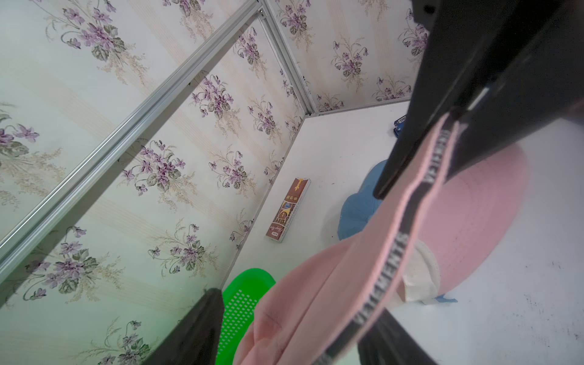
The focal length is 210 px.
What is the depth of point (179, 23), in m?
0.48
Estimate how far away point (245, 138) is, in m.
0.65
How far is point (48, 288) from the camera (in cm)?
33.8
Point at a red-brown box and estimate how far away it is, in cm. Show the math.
Position in the image: (289, 210)
Endpoints: (272, 239), (304, 179)
Apparent span = sqrt((304 - 272)**2 + (239 - 179)**2) = 68 px
Real span ~ 18.6 cm
Depth = focal length * real span / apparent span = 210 * 18.6 / 68 = 57.4 cm
